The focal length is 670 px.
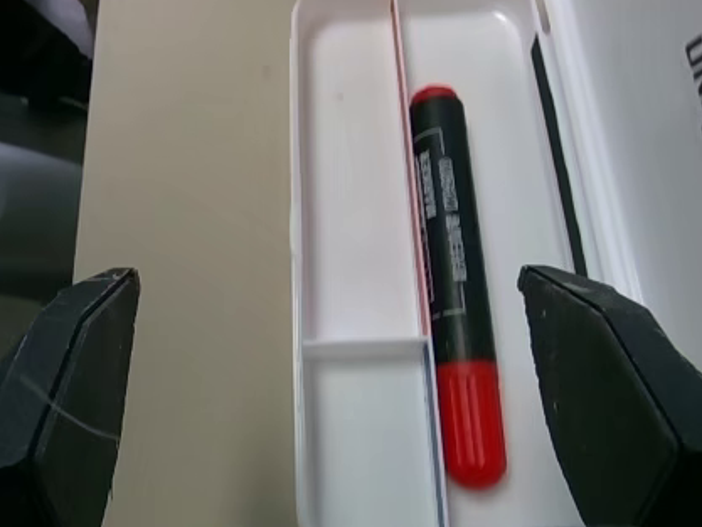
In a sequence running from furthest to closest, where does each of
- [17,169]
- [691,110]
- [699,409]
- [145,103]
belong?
[17,169], [145,103], [691,110], [699,409]

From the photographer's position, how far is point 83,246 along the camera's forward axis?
0.220 metres

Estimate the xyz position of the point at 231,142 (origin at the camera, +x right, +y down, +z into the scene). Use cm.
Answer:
(-4.3, -4.4, 23.6)

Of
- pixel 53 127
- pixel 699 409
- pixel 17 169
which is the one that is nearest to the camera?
pixel 699 409

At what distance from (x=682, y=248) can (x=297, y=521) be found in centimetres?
12.5

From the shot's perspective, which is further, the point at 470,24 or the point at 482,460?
the point at 470,24

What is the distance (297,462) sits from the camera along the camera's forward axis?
0.616 feet

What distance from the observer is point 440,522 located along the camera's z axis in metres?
0.181

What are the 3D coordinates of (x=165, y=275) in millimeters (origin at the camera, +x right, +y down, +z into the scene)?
(-62, 4, 217)

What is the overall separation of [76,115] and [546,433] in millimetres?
1189

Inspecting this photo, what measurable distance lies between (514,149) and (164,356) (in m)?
0.133

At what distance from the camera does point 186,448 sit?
19.5 cm

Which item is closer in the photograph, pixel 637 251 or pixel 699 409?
pixel 699 409

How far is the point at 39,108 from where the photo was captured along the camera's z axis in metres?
1.161

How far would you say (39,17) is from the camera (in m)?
1.047

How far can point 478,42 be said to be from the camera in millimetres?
245

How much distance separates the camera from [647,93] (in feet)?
0.624

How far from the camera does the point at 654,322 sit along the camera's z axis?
10.0cm

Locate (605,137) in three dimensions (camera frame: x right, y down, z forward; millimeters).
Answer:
(76, -38, 209)

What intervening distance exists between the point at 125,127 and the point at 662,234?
18.0 centimetres

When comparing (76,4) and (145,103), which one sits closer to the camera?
(145,103)

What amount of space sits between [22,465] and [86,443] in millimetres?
17

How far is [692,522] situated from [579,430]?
2.2 centimetres
